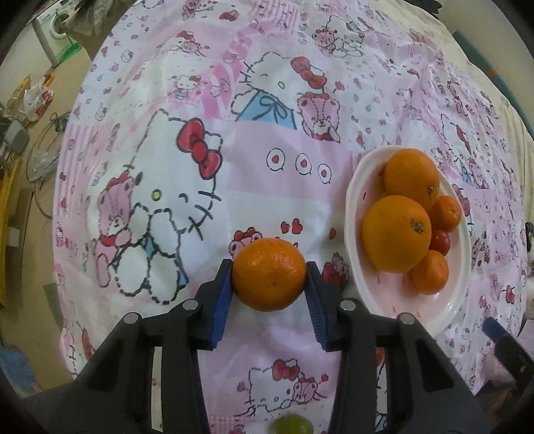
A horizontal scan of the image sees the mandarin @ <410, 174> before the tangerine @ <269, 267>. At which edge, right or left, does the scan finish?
left
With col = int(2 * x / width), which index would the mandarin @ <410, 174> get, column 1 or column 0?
column 1
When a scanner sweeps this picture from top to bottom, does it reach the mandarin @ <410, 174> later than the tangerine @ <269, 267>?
no
